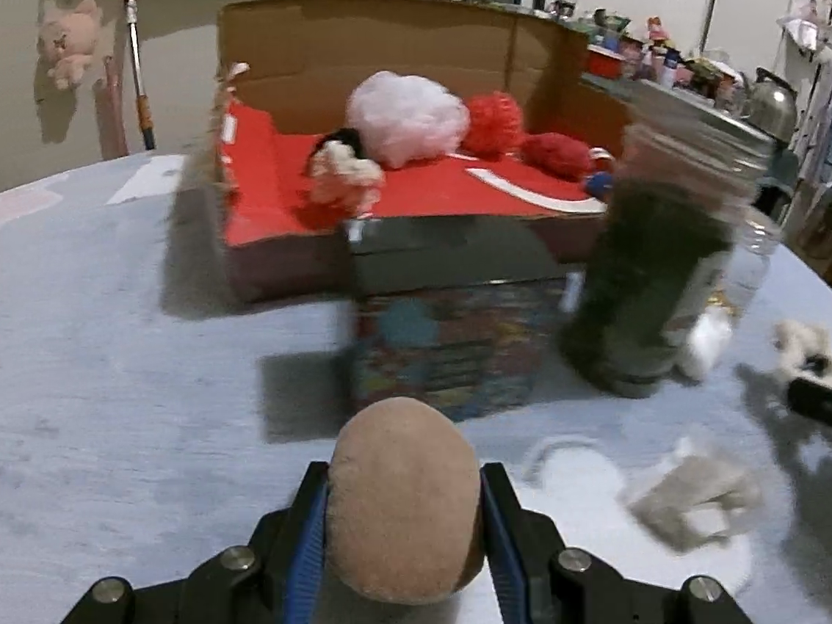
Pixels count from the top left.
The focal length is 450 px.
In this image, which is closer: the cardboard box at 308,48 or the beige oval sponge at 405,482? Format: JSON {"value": "beige oval sponge"}
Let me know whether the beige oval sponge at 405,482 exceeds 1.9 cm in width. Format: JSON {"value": true}
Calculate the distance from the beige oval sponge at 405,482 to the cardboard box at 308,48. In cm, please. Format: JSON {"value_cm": 38.7}
